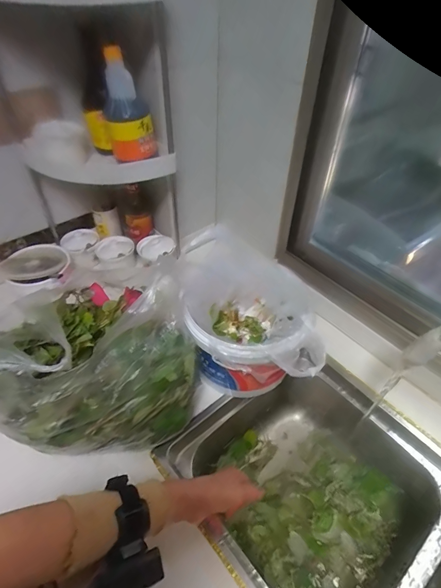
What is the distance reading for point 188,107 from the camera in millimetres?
735

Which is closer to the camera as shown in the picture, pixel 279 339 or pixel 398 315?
pixel 279 339

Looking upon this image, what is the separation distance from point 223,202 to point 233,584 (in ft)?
2.800

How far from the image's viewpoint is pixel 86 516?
1.112 ft

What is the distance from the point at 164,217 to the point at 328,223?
0.419 metres

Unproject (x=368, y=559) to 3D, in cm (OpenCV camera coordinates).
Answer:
(26.6, 47.9, 63.4)

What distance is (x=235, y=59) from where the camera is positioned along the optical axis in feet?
2.487

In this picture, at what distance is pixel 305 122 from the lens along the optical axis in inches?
26.14

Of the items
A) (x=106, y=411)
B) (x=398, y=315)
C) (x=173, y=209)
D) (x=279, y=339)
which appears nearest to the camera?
(x=106, y=411)

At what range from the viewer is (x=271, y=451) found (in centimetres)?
77.1

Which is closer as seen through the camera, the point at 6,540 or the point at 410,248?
the point at 6,540

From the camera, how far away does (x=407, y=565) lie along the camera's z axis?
53.8 cm

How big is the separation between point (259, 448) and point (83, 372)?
0.479 meters

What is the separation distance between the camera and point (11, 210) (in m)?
0.775

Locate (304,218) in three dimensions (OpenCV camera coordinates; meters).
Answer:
(0.187, -0.169, 0.786)

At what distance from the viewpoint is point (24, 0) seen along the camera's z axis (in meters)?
0.538

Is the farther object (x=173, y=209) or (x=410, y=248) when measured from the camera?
(x=410, y=248)

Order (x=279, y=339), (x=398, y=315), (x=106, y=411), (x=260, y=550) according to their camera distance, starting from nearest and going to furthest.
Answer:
(x=106, y=411)
(x=279, y=339)
(x=260, y=550)
(x=398, y=315)

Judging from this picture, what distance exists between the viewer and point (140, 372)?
19.50 inches

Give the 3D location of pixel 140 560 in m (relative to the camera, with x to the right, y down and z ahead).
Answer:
(-0.086, 0.286, 0.377)

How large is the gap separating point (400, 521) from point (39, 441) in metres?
0.664

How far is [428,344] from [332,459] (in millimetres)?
430

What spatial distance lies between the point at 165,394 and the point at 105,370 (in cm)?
11.0
